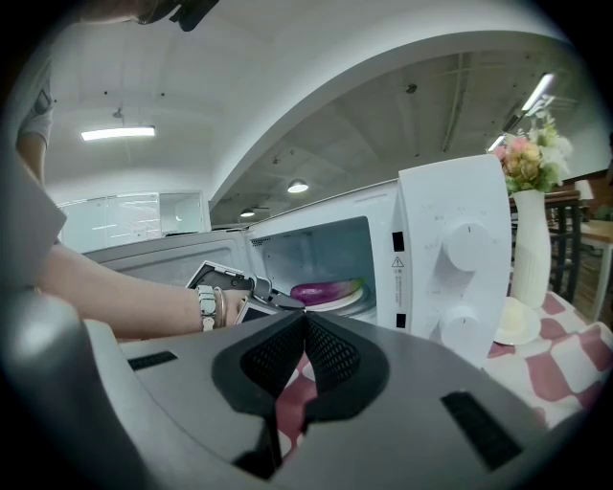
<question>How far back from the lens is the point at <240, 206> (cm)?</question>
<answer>488.1 cm</answer>
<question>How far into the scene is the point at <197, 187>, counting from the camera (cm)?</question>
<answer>255.7 cm</answer>
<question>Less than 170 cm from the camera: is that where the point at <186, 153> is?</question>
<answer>No</answer>
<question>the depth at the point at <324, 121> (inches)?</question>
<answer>89.7 in</answer>
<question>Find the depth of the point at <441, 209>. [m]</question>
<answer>0.097 m</answer>
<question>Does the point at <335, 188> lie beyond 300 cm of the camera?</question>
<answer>Yes</answer>
